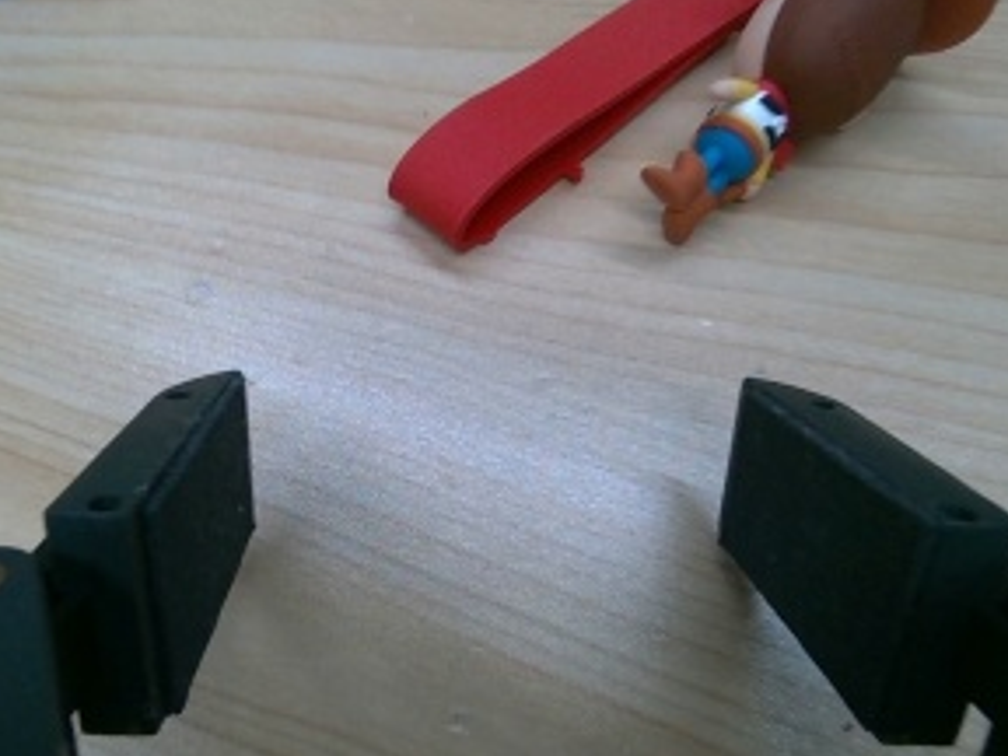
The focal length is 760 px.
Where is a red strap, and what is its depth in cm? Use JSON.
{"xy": [516, 138], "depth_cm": 12.5}
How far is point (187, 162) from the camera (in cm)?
14.3
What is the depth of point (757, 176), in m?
0.13
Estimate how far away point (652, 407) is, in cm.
11.7
